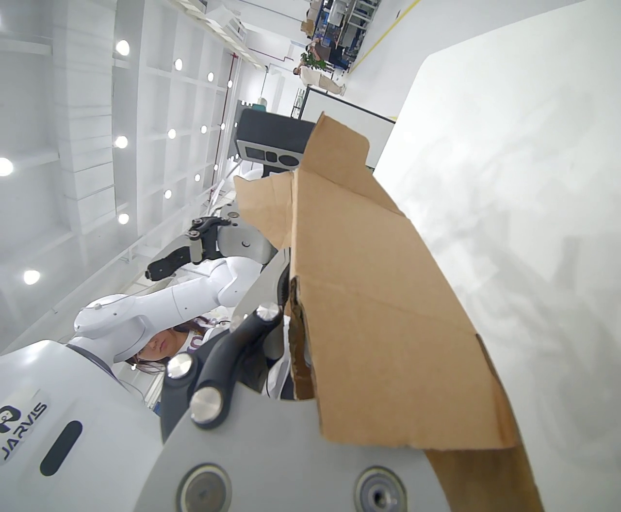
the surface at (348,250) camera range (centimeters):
8.8
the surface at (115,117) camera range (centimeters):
397.8
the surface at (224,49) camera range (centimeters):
534.8
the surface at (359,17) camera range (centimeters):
349.1
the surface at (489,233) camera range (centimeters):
21.3
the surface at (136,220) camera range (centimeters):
477.8
